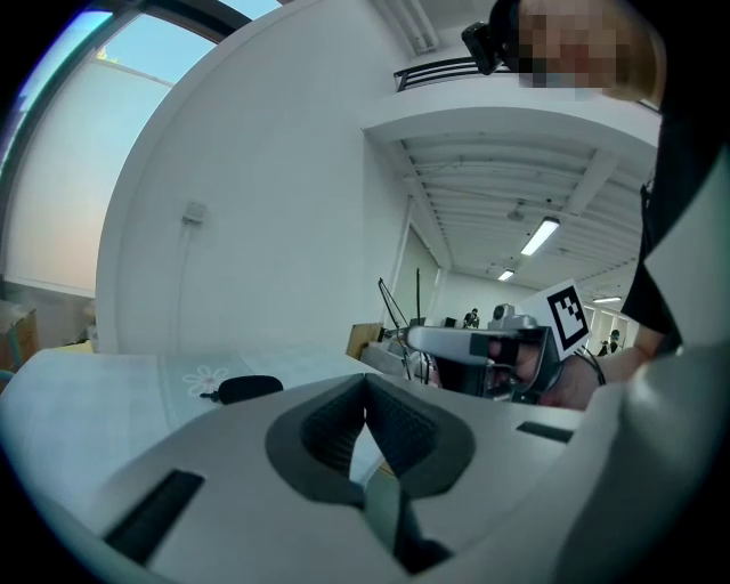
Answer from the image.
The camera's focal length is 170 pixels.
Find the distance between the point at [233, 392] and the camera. 0.32 m
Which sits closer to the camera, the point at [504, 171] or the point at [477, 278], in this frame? the point at [504, 171]
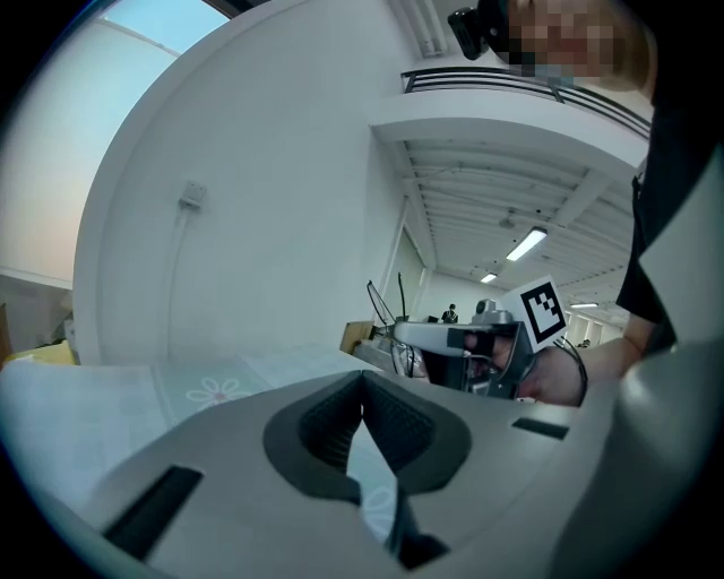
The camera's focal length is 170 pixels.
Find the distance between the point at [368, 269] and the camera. 1.72 m
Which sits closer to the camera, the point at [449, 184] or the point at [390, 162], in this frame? the point at [390, 162]
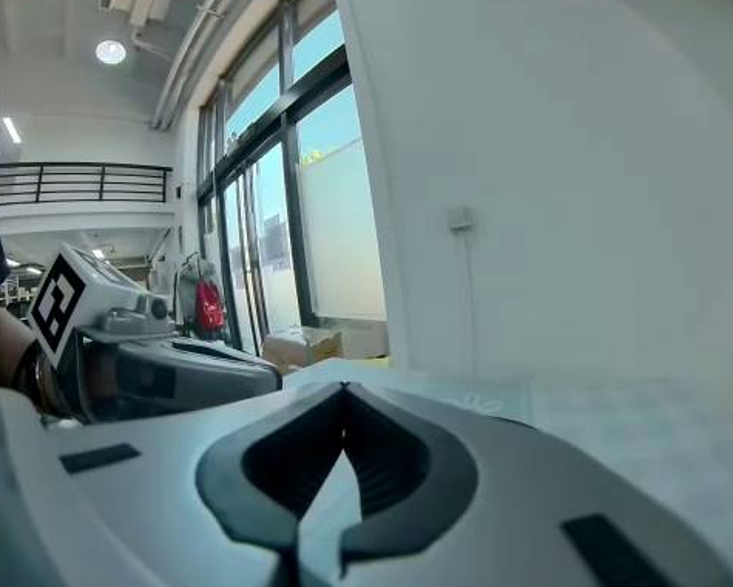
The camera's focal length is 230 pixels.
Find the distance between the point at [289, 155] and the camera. 1.72 m
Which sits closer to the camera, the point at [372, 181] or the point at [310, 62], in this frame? the point at [372, 181]
